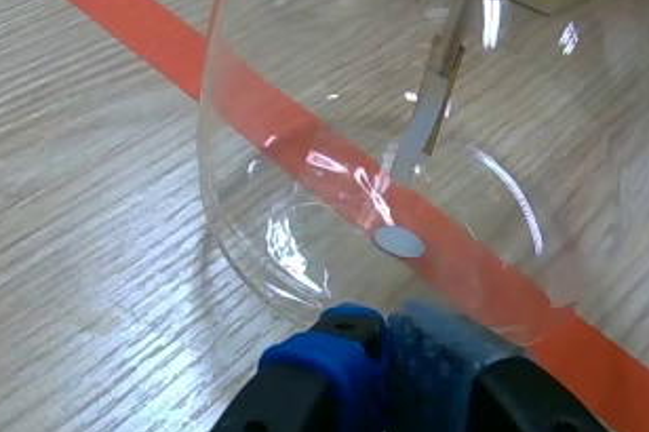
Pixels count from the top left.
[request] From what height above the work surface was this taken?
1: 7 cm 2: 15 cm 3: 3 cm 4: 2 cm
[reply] 2
